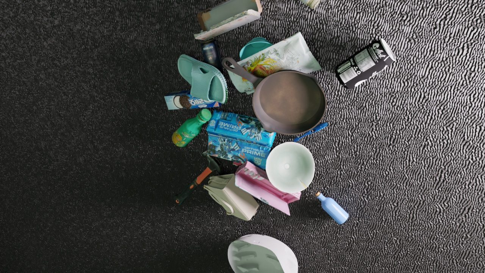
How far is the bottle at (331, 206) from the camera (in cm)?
120.4
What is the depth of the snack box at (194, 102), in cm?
126.0
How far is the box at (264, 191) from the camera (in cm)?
121.5
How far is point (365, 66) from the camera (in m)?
0.923
